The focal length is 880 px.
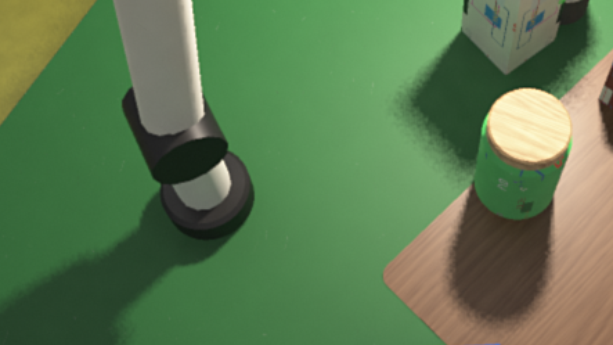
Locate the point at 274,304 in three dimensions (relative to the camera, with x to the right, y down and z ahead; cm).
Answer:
(-2.6, 11.3, 78.0)

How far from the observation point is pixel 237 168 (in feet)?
2.62

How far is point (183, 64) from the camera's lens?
0.59 metres

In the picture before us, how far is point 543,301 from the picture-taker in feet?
2.48

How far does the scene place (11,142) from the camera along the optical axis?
87.3 centimetres

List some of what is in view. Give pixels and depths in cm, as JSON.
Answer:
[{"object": "jar", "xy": [522, 153], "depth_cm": 68.4}]

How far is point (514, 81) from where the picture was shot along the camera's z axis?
846 mm

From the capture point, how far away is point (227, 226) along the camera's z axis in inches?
31.16

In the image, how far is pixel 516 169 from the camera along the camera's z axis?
0.70 m

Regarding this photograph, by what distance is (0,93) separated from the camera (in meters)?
1.76
